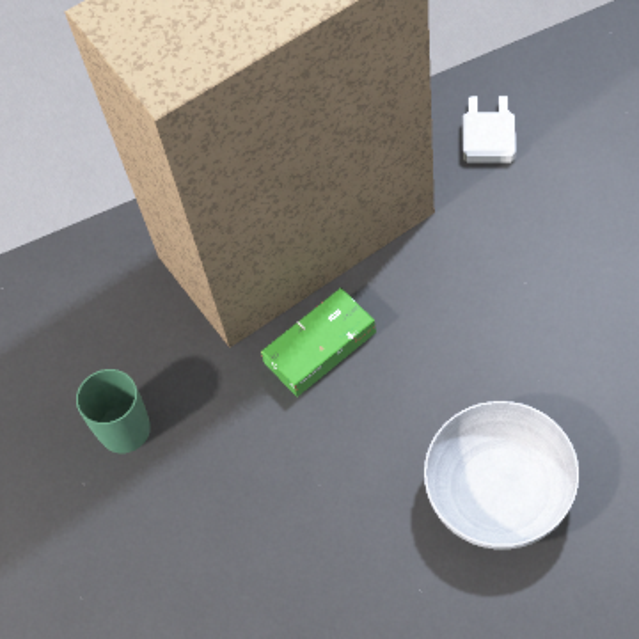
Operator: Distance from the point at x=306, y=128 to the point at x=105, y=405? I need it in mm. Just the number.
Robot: 239
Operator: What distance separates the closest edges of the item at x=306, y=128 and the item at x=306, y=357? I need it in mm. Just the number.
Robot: 17
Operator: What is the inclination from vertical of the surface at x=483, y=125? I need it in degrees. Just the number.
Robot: 90
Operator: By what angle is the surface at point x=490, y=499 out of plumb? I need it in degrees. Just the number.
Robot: 90
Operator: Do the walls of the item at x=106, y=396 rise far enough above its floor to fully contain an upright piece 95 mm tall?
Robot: no
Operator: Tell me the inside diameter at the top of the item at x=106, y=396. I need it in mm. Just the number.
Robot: 35
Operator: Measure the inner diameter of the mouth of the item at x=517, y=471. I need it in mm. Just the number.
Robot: 92
